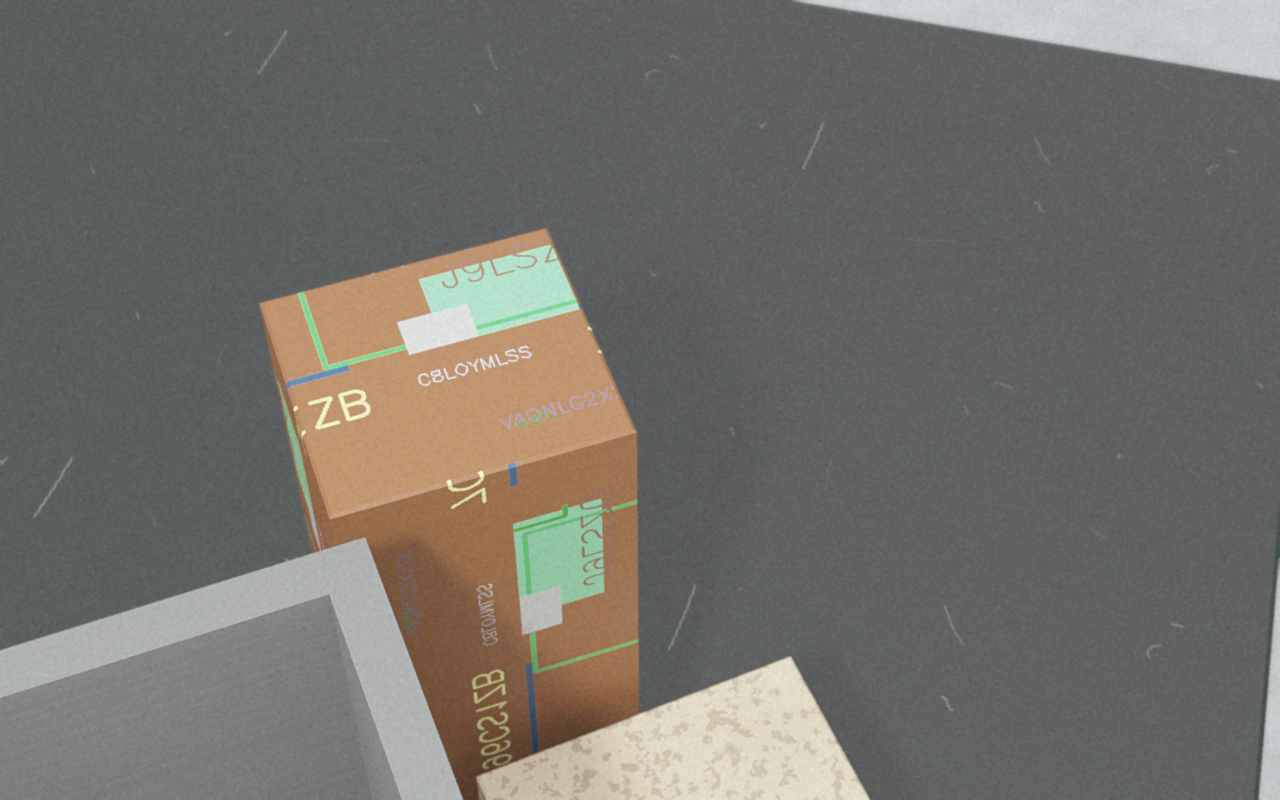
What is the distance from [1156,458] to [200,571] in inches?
12.61

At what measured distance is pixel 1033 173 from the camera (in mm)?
830

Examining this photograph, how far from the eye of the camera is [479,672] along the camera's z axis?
561 millimetres

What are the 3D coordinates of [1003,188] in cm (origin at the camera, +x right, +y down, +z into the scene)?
(13.5, -7.9, 82.6)

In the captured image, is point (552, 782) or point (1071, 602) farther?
point (1071, 602)

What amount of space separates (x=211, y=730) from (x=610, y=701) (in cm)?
14.7

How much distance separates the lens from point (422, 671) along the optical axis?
1.811 ft

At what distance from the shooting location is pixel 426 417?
1.665 ft

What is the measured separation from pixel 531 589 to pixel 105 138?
0.379m

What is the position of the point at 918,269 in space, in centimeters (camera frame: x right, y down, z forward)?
(10.0, -4.7, 80.1)

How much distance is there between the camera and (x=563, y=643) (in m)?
0.565

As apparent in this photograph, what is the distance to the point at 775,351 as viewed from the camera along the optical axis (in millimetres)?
778

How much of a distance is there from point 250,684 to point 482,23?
465 millimetres

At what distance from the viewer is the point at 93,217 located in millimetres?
818

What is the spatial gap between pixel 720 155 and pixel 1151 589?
23.7 cm

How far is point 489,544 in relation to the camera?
0.520 m

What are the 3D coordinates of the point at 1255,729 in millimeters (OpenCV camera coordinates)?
(190, 102, 685)

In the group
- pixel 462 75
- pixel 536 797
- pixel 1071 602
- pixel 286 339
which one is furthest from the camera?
pixel 462 75

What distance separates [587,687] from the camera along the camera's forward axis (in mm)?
586

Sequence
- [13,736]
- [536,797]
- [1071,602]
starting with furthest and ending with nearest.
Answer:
[1071,602]
[536,797]
[13,736]

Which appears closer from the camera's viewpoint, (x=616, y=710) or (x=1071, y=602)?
(x=616, y=710)

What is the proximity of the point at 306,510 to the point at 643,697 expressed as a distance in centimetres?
15.5

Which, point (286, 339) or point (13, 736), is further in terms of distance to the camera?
point (286, 339)
